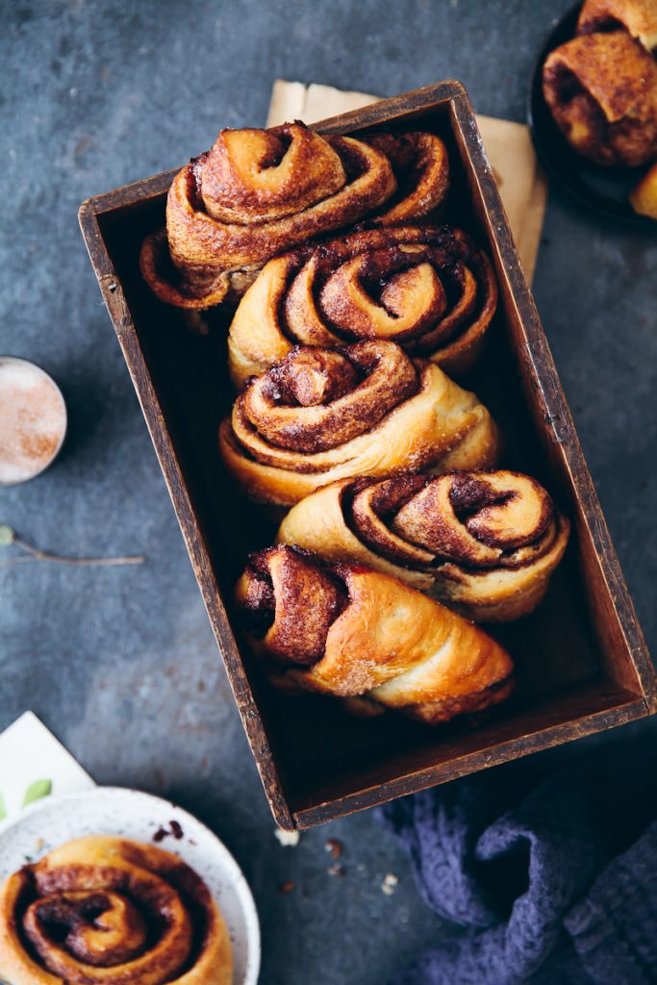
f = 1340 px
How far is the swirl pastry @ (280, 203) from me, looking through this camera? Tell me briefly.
The distance from the camera to the swirl pastry @ (280, 203) is 452 millimetres.
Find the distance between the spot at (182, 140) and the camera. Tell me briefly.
The camera is separated from the spot at (182, 140) by 584 millimetres.
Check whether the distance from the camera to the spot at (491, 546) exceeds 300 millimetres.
Yes
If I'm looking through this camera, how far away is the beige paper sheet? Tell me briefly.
From the viewpoint of this photo, the beige paper sheet is 572 millimetres away.
